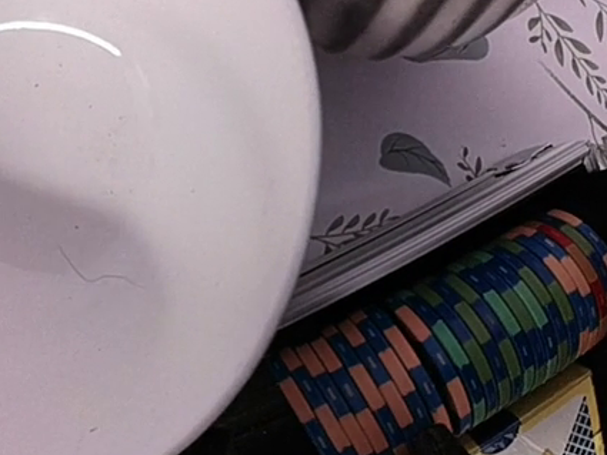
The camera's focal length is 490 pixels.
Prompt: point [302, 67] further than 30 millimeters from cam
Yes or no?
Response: yes

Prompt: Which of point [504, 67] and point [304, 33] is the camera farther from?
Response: point [504, 67]

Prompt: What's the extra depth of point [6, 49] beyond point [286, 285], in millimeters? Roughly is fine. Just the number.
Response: 36

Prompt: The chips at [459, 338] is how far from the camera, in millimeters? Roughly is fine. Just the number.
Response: 96

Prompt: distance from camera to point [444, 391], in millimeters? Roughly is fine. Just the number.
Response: 95

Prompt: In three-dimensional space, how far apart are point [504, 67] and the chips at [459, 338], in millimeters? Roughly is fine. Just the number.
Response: 88

